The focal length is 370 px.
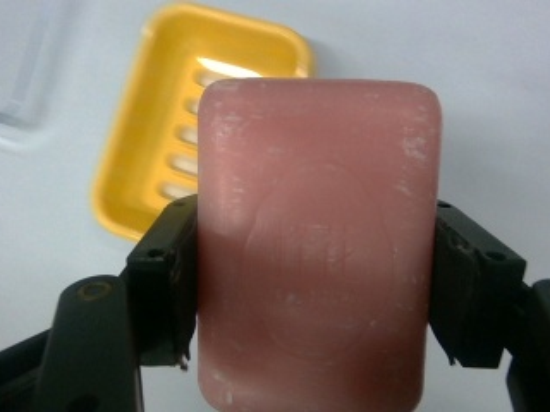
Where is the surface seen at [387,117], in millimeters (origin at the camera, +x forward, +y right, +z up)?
(69, 21, 16)

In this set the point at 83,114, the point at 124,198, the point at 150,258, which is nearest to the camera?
the point at 150,258

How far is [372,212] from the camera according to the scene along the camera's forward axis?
7.0 cm

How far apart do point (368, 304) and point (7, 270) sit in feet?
0.837

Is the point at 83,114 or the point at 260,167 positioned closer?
the point at 260,167

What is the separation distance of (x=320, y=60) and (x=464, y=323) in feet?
0.628

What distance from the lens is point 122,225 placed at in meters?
0.197

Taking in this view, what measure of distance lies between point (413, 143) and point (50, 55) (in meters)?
0.260

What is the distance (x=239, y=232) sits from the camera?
0.071m

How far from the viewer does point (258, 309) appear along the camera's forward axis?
2.86 inches

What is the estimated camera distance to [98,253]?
0.233 metres

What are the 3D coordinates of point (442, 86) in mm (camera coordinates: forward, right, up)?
(218, 98, 70)

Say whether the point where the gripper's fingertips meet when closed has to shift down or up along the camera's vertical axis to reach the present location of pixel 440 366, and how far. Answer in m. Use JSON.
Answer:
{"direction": "down", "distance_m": 0.084}

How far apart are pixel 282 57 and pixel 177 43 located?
60mm

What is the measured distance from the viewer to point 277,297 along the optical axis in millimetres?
72

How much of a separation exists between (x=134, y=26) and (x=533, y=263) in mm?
279

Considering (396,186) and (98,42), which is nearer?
(396,186)

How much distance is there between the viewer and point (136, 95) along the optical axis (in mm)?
201

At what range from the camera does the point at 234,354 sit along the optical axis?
7.4 cm

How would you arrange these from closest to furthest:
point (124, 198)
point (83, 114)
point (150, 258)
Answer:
1. point (150, 258)
2. point (124, 198)
3. point (83, 114)

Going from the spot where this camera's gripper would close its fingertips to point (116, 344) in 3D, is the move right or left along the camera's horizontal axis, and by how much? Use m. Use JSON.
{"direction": "left", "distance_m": 0.029}

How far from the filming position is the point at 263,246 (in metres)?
0.070

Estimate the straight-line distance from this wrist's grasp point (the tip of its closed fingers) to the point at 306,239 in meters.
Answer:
0.043

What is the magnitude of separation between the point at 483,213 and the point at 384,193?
17.3 centimetres

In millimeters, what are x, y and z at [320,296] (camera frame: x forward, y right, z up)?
(71, 9, -17)

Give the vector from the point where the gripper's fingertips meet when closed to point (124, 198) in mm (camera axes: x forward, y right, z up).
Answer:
(97, -92, 11)
